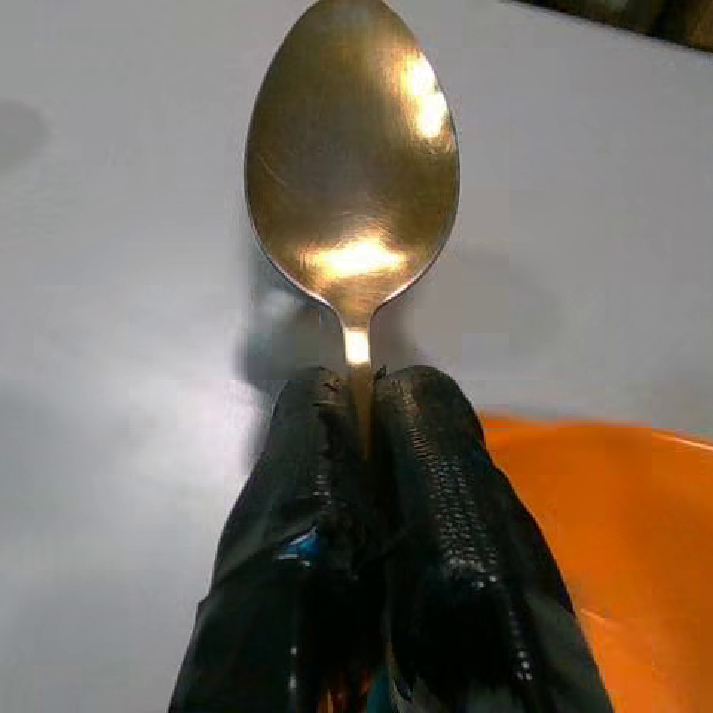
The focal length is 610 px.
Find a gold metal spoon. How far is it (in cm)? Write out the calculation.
Location: (354, 165)
Opposite edges: (251, 225), (452, 225)
Size in pixels = 452 - 251 = 201 px
True size ~ 4.1 cm
Depth = focal length * true size / size in pixels = 610 * 4.1 / 201 = 12.4 cm
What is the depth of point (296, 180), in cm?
12.3
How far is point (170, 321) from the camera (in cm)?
29.6
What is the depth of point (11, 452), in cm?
25.1
